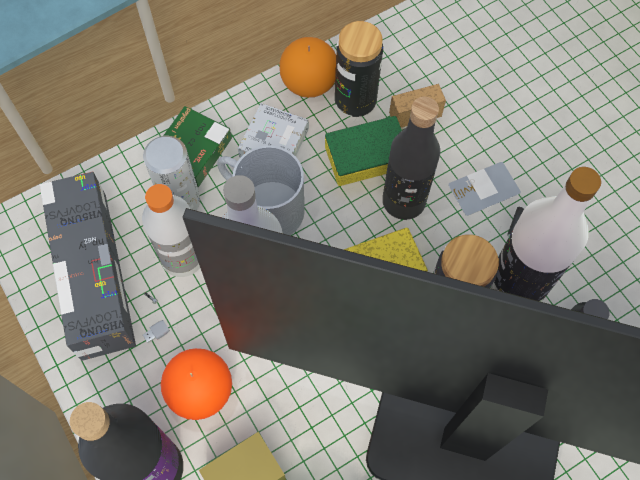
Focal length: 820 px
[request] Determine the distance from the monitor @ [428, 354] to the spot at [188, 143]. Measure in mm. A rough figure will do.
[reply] Around 520 millimetres, point to point.
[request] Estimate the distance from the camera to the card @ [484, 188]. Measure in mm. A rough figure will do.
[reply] Around 1125 millimetres.
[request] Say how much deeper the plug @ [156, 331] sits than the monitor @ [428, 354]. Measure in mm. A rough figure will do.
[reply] Looks like 289 millimetres.
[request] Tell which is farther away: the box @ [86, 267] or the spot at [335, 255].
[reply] That's the box @ [86, 267].
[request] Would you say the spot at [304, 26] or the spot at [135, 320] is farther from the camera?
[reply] I'd go with the spot at [304, 26].
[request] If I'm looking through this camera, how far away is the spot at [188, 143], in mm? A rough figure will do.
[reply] About 1117 millimetres.
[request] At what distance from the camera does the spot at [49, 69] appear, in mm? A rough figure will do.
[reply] I'd say 2297 millimetres.
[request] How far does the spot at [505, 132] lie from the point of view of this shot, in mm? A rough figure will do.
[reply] I'd estimate 1161 millimetres.
